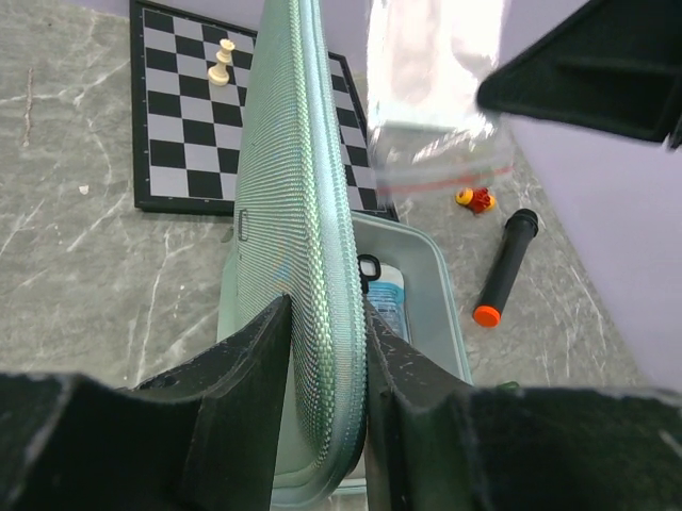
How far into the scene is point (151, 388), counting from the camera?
Looks like 2.8 in.

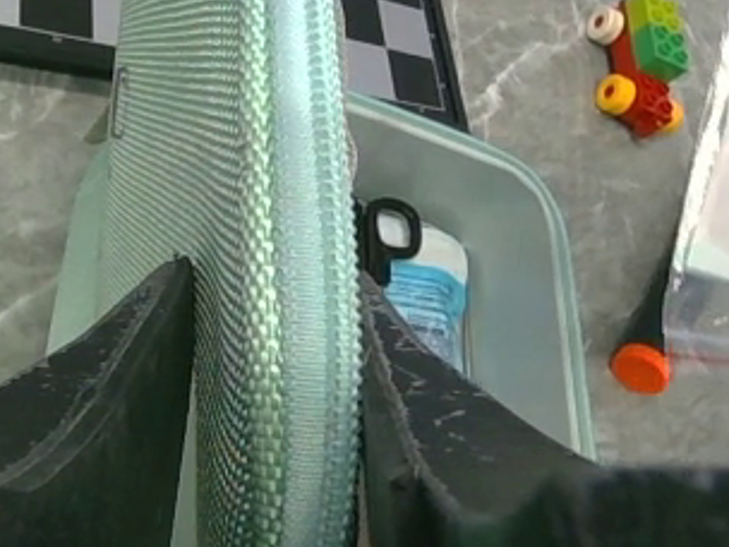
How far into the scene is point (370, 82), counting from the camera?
Looks like 20.8 in.

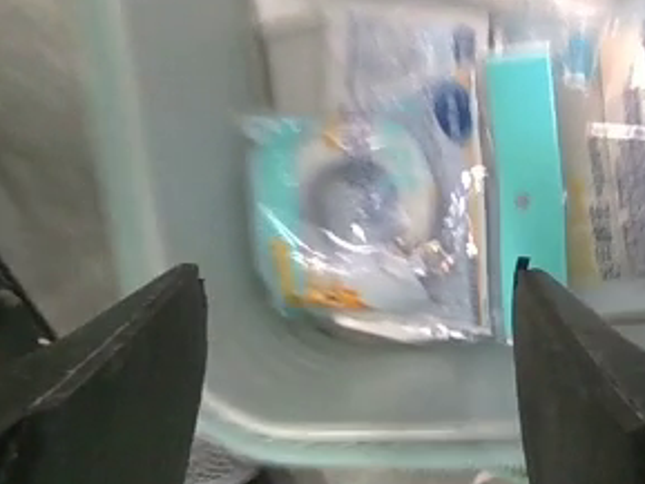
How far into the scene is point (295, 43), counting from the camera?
Looks like 10.8 in.

